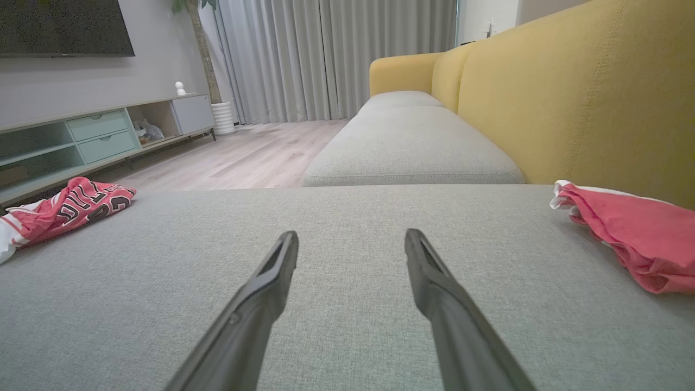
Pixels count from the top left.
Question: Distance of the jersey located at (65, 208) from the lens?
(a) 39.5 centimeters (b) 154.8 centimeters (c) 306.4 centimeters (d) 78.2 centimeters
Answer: (a)

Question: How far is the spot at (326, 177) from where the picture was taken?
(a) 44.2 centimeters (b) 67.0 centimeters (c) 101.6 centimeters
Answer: (b)

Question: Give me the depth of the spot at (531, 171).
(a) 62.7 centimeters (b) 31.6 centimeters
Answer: (a)

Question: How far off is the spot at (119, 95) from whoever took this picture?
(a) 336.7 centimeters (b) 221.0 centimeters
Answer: (b)

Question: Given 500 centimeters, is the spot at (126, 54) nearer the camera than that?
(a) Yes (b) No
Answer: (a)

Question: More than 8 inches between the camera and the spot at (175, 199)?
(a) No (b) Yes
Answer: (b)

